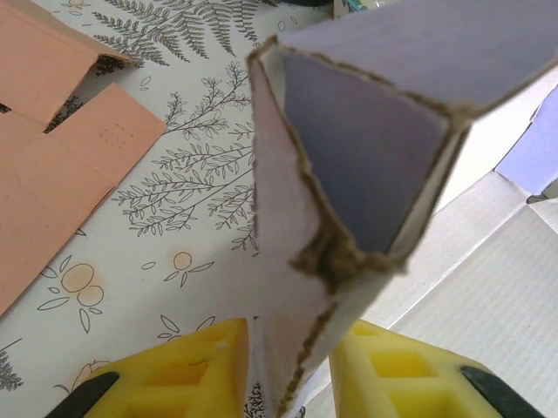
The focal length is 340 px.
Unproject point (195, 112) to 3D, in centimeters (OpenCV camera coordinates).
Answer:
(-4.9, -5.6, 19.4)

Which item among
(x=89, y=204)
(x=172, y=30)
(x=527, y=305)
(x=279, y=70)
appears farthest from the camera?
(x=172, y=30)

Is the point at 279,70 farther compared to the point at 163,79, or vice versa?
the point at 163,79

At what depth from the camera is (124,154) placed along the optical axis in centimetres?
16.8

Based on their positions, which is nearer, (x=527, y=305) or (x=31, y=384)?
(x=31, y=384)

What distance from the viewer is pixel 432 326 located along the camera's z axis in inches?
6.57

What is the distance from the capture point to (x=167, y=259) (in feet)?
0.51

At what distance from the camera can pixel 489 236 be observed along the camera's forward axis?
19.9cm

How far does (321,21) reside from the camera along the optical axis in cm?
25.7

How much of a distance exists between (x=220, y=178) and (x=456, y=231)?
138mm

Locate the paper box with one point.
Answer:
[350,165]

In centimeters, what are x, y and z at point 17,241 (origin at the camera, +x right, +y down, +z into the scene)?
(-10.6, 1.3, 13.5)

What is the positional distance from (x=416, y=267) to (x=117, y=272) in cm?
14.7

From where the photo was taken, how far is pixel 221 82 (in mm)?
208

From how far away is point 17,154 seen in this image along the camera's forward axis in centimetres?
14.3

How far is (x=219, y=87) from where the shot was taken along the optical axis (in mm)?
206

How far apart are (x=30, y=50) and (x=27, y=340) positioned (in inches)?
5.10

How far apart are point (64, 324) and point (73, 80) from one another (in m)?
0.11
